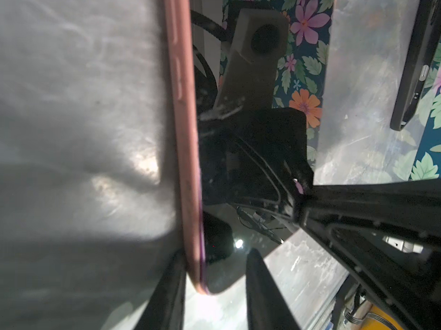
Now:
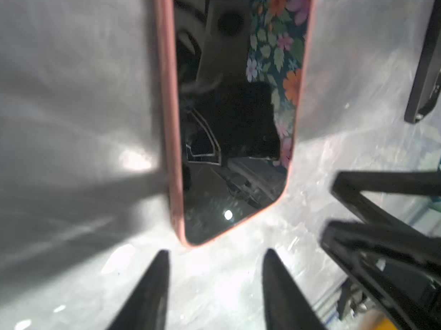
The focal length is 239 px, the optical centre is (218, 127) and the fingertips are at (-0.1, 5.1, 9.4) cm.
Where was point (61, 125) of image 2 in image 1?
[52, 168]
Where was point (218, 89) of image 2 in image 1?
[240, 115]
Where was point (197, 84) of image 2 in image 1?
[216, 110]
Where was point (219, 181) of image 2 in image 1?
[231, 212]
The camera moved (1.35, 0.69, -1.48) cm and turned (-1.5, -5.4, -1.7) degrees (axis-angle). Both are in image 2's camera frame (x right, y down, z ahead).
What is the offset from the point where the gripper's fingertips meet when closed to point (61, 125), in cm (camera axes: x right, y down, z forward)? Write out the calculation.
Same point in image 1: (52, 168)
Lens distortion: small
Without the rotation = (52, 168) rotated by (1.5, 5.4, 1.7) degrees = (83, 155)
Shift in y = 155 - 125 = 30 px
Pixels from centre = 155 - 127 = 28 px
Depth = (focal length × move down - pixels from centre × move ahead) / shift = (239 × 0.69 - 28 × (-1.48)) / 30 = (164.91 - (-41.44)) / 30 = 206.35 / 30 = 6.9 cm
Right of the camera = (x - centre x) × depth / focal length = (61 - 218) × 6.9 / 239 = -4.5 cm
Down from the camera = (y - centre y) × depth / focal length = (125 - 127) × 6.9 / 239 = -0.1 cm
From the fingertips = (right, down, depth) - fingertips = (-4.5, -0.1, 6.9) - (-0.1, 5.1, 9.4) = (-4.4, -5.2, -2.5) cm
Between the fingers? no
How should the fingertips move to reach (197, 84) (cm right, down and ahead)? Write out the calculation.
Same point in image 1: (216, 110)
Lens distortion: small
Without the rotation = (216, 110) rotated by (1.5, 5.4, 1.7) degrees = (239, 104)
Shift in x = 239 - 197 = 42 px
Pixels from centre = 239 - 218 = 21 px
Depth = (focal length × move right - pixels from centre × move ahead) / shift = (239 × 1.35 - 21 × (-1.48)) / 42 = (322.65 - (-31.08)) / 42 = 353.73 / 42 = 8.4 cm
Right of the camera = (x - centre x) × depth / focal length = (197 - 218) × 8.4 / 239 = -0.7 cm
Down from the camera = (y - centre y) × depth / focal length = (84 - 127) × 8.4 / 239 = -1.5 cm
From the fingertips = (right, down, depth) - fingertips = (-0.7, -1.5, 8.4) - (-0.1, 5.1, 9.4) = (-0.6, -6.6, -1.0) cm
Between the fingers? no
